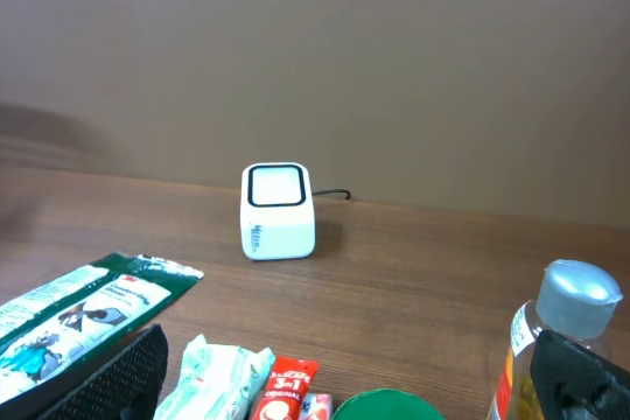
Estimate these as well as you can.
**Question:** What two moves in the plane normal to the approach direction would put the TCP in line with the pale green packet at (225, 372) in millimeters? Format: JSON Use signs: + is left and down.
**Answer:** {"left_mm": 89, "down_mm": 146}

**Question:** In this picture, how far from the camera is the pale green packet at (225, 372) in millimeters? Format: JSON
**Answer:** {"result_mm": 268}

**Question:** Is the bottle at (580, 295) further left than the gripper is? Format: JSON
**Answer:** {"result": false}

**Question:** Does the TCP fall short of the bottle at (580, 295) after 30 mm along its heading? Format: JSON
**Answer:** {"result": true}

